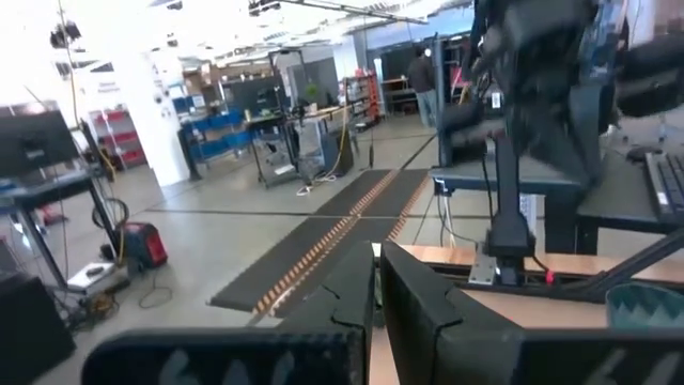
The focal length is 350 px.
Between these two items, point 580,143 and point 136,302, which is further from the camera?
point 136,302

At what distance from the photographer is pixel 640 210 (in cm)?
97.0

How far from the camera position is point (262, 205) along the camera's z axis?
4.428 meters

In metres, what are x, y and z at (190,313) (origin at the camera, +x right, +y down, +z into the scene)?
(-1.103, 0.839, 2.459)

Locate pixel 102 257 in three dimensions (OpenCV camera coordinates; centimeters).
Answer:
(-238.4, 59.7, 336.2)

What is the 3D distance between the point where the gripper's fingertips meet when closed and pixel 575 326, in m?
0.771

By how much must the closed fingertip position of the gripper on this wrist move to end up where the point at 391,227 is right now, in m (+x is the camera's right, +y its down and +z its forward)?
(0.423, 0.271, 3.138)

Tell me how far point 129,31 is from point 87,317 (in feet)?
14.419

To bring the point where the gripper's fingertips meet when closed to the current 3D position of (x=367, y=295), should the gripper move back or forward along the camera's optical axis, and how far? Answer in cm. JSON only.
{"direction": "back", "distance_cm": 4.0}

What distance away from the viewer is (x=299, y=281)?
2603mm

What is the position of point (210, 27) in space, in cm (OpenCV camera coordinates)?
(-219.6, -274.1, 558.0)

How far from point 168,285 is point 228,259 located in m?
0.527

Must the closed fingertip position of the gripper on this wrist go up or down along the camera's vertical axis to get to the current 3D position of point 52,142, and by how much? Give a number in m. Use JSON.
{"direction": "up", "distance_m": 0.461}

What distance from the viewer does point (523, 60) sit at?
315 millimetres

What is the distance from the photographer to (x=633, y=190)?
3.632 ft

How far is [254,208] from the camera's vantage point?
437.7cm

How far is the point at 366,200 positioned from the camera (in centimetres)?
402.0

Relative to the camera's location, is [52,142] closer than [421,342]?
No

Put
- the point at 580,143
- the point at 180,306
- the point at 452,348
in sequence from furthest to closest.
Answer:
the point at 180,306 > the point at 580,143 > the point at 452,348

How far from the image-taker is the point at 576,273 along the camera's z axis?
2.713 feet

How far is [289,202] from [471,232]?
236.9cm

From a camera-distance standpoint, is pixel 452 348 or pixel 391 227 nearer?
pixel 452 348

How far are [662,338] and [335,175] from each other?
5.117 m

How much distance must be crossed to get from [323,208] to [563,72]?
373.3 centimetres

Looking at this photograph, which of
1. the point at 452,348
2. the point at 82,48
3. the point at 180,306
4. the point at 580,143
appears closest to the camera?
the point at 452,348

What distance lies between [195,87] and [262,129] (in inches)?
66.58

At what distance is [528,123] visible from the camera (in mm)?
315
